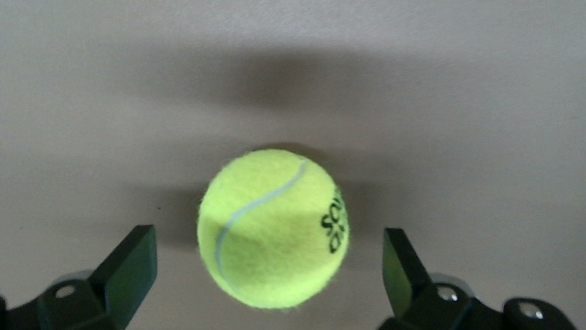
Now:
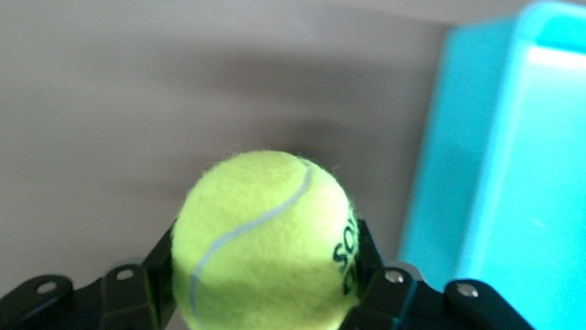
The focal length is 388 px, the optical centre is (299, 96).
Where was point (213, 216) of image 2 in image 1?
moved
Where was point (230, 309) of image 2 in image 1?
moved
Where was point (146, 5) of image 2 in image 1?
[402, 75]
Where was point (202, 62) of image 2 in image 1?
[472, 146]
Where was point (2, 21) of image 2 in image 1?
[220, 104]
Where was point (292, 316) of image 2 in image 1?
moved
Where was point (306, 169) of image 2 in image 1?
moved
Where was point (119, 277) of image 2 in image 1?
on the gripper
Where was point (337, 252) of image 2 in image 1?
moved
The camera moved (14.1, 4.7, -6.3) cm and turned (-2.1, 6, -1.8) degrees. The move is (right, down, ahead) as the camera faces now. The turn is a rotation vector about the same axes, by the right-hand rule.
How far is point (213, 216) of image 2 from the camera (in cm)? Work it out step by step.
Match in image 1: it moved, so can't triangulate
Depth ≈ 11.1 cm
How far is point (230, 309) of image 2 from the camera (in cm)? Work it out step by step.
Match in image 1: it moved, so can't triangulate
Depth ≈ 10.5 cm
